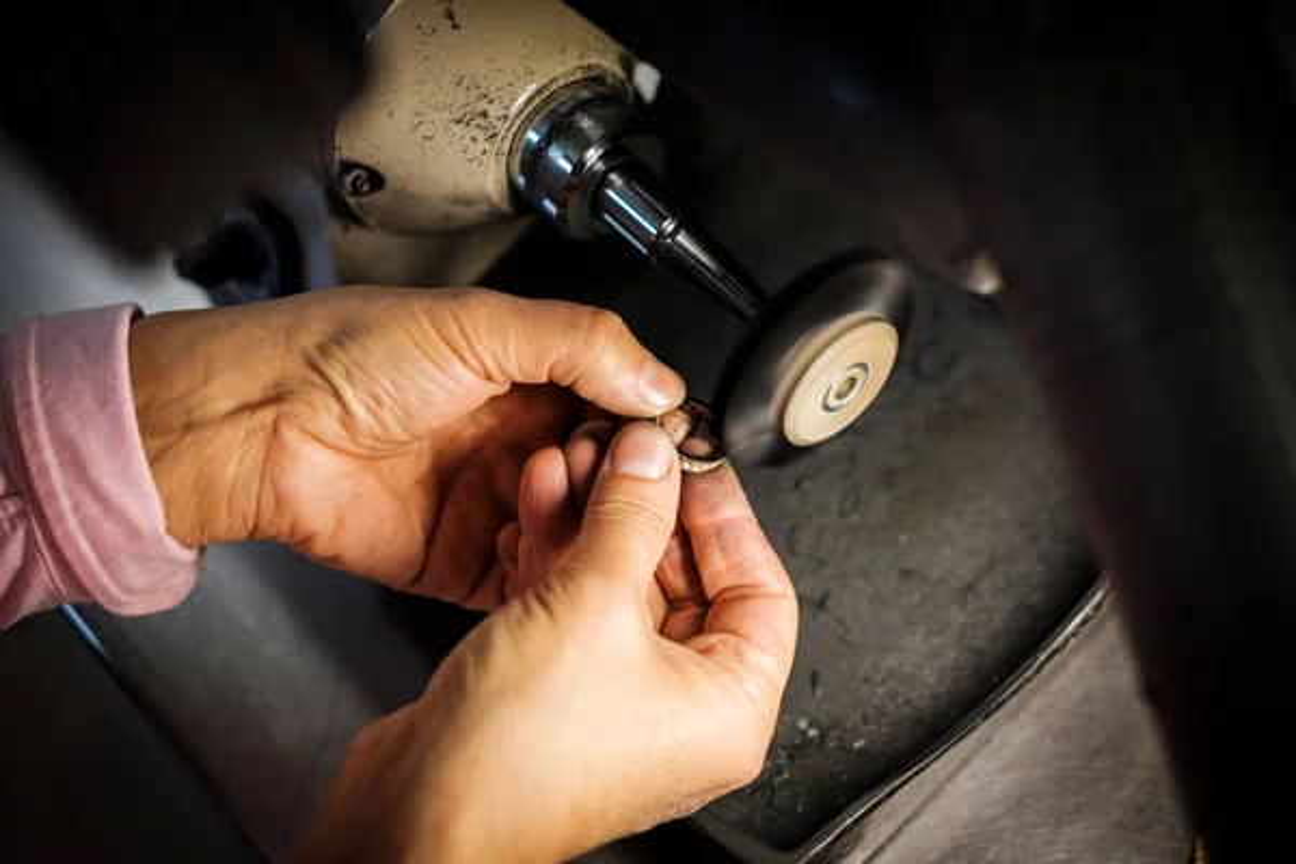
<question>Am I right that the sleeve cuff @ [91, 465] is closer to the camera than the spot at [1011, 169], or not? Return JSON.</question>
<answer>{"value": false}</answer>
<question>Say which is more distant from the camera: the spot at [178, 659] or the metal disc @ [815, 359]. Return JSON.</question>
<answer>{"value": "spot at [178, 659]"}</answer>
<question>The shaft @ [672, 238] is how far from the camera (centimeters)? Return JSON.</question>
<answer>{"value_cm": 43.3}</answer>
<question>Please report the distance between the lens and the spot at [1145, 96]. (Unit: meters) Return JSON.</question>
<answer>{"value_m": 0.269}</answer>
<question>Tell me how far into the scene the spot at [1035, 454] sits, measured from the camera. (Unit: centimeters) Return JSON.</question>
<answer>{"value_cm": 52.3}</answer>
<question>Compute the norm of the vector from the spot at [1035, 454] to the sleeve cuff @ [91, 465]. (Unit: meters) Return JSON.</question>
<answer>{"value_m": 0.328}</answer>
